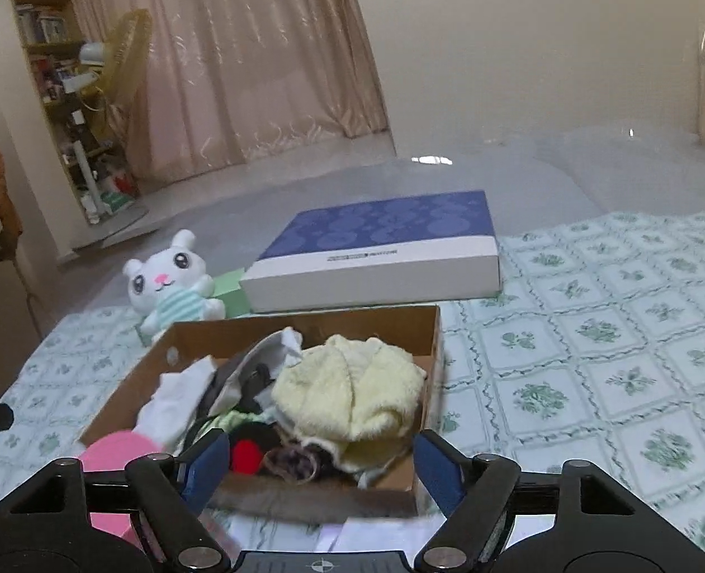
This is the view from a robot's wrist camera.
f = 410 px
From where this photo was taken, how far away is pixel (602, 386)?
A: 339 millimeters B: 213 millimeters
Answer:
A
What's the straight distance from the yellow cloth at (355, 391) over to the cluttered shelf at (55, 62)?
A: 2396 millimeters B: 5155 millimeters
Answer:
A
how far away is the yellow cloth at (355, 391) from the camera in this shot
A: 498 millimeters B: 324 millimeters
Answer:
B
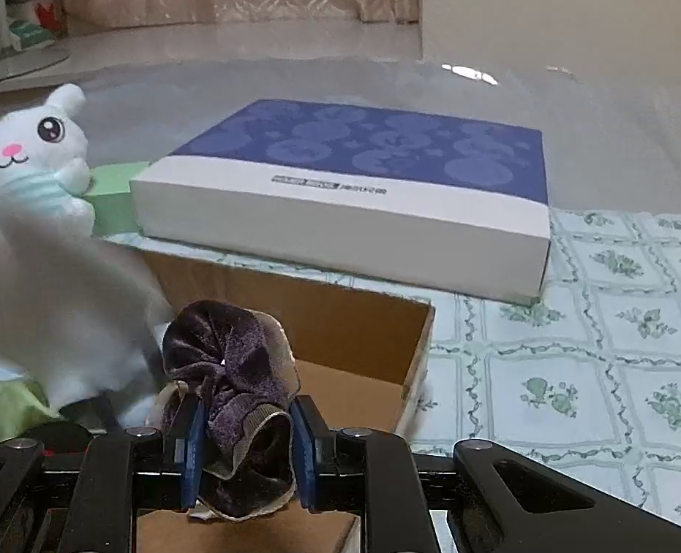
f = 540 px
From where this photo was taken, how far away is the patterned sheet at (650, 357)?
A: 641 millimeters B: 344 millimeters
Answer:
B
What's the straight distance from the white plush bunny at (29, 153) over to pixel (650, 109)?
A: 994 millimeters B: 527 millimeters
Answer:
A
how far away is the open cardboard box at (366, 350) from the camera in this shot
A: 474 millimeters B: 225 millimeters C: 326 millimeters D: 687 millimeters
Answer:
C
